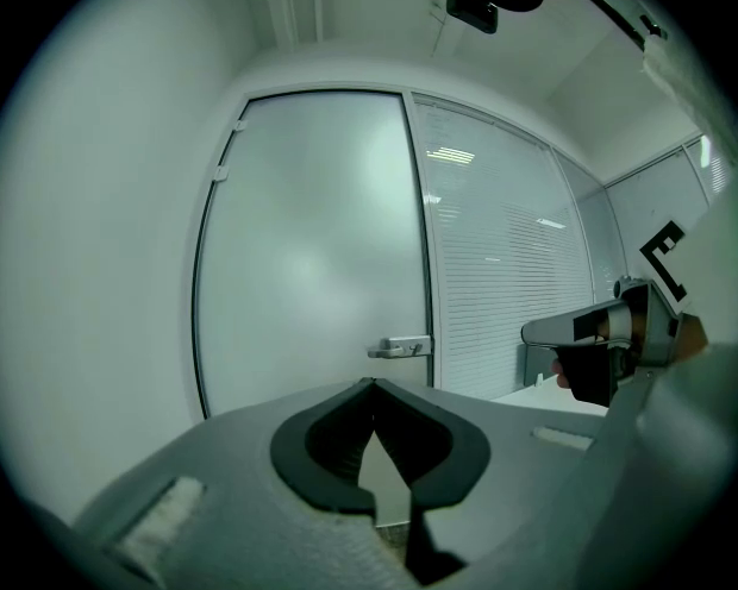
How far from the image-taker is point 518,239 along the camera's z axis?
0.68 meters

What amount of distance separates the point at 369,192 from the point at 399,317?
0.48 m

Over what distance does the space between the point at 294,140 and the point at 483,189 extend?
0.89m

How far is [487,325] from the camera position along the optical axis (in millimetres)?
638

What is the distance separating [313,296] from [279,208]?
1.192 feet

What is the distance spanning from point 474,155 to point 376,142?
19.63 inches

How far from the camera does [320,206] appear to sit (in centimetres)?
61.1

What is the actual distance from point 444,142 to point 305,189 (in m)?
0.70

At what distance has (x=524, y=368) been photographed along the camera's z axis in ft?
2.12

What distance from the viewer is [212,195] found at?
0.56 meters

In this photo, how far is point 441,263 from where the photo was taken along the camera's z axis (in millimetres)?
623

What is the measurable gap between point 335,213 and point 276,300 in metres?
0.37

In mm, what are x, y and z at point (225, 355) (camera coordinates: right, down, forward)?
(-518, 219, 532)

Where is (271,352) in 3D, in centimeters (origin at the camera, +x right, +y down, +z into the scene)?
(-33.0, 19.8, 55.5)

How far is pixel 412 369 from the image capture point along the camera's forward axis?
60.3 cm

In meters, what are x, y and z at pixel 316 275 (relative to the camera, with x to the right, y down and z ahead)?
(-0.179, -0.067, 0.592)

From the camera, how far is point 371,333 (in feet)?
1.96

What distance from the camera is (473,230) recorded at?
654 millimetres
